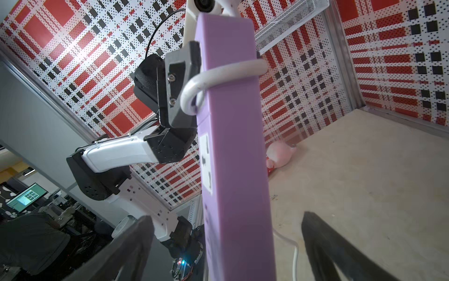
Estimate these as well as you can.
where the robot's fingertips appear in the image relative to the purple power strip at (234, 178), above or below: Below.
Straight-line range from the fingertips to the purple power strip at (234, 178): 34 mm.
